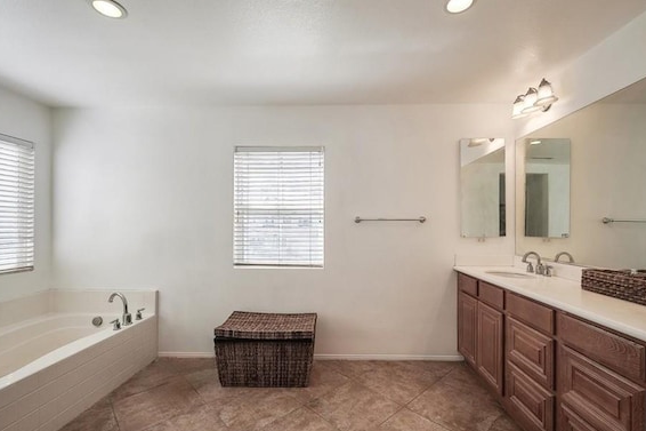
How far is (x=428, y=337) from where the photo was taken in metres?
2.42

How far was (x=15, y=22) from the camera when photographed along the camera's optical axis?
1522mm

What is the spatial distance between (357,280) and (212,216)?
5.01 feet

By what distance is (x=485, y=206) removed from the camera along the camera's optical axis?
2.38m

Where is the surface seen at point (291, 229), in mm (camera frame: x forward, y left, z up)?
(2591, 302, -134)

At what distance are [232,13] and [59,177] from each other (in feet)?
8.22

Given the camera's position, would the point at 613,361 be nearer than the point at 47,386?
Yes

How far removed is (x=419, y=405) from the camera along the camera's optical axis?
182cm

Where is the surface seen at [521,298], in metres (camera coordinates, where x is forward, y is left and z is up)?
(1.54, -1.20, -0.50)

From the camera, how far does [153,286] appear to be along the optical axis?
259 centimetres

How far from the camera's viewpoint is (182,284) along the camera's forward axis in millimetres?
2579

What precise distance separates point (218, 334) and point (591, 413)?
7.20 ft

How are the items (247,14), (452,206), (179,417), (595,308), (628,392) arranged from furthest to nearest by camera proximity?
(452,206) → (179,417) → (247,14) → (595,308) → (628,392)

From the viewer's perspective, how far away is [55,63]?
6.33 feet

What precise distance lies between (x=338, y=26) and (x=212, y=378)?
2698 mm

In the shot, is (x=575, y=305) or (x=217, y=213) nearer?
(x=575, y=305)

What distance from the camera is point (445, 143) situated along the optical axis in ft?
8.00

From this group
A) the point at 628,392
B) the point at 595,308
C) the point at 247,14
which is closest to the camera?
the point at 628,392

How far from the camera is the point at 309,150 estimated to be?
2544 millimetres

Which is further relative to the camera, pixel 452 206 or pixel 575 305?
pixel 452 206

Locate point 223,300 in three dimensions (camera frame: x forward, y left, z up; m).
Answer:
(2.55, 0.95, -0.81)

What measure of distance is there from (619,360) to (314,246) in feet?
6.64

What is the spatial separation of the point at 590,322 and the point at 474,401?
113 cm
